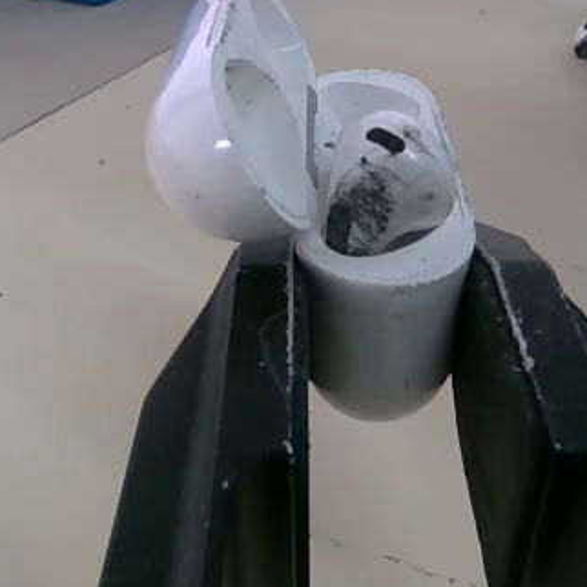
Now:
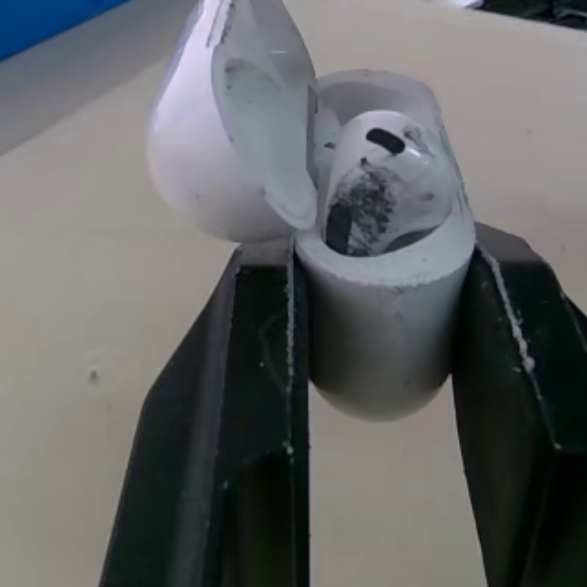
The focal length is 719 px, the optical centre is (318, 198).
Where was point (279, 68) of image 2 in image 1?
on the gripper
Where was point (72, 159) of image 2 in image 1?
hidden
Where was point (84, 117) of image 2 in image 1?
hidden
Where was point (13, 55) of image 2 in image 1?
out of view
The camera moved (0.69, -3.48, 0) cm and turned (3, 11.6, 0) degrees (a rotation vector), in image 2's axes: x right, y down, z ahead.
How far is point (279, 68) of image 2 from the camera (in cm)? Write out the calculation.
In image 1: it moves with the camera, so can't triangulate
Depth ≈ 9.0 cm
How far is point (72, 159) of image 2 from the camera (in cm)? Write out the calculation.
In image 1: hidden, so can't triangulate
Depth ≈ 32.9 cm
